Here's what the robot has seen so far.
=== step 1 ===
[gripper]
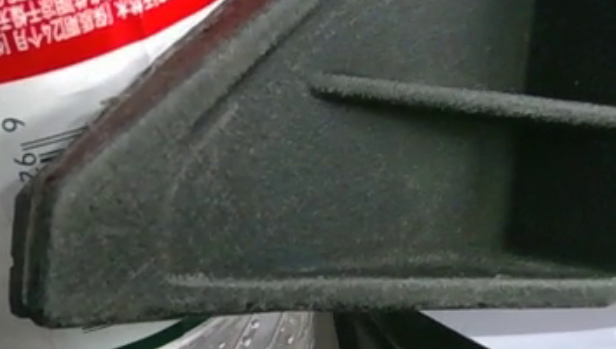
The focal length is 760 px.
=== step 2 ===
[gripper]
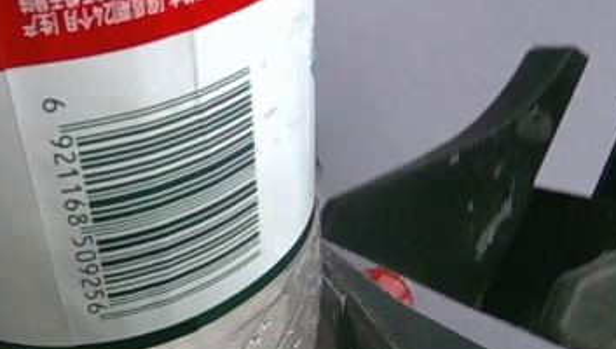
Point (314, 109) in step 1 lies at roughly 7.9 cm from the camera.
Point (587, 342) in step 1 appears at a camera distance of 44.7 cm.
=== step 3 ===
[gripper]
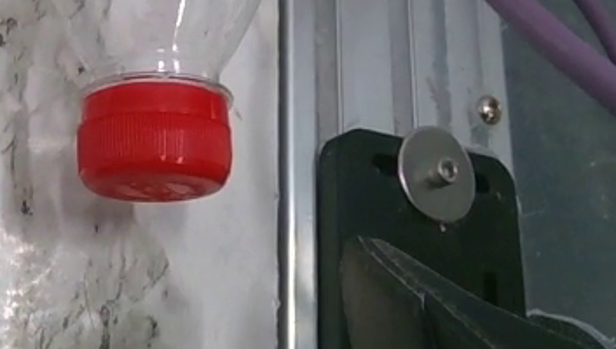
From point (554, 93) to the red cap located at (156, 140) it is 18.8 cm.
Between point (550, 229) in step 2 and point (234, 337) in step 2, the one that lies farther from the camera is point (550, 229) in step 2.
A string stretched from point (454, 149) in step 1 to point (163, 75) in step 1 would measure 4.5 cm.
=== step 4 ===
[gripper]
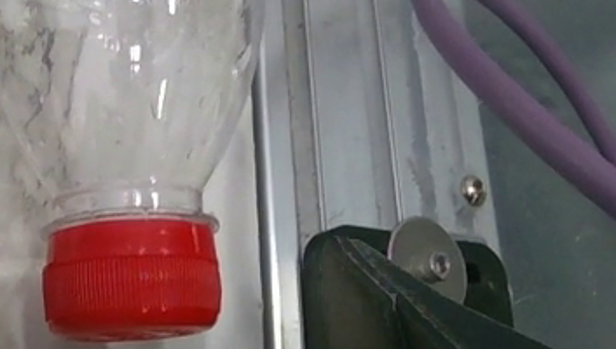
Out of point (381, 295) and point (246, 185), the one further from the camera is point (246, 185).
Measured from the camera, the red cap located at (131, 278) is 12.3 cm away.
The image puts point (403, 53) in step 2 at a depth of 76.0 cm.
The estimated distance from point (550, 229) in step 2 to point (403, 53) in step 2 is 50.7 cm.
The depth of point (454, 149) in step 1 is 9.9 cm.
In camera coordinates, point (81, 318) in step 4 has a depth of 12.3 cm.
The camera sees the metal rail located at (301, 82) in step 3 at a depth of 22.6 cm.
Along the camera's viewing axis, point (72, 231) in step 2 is 7.5 cm out.
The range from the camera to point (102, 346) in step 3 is 17.2 cm.
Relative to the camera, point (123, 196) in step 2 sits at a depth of 7.5 cm.
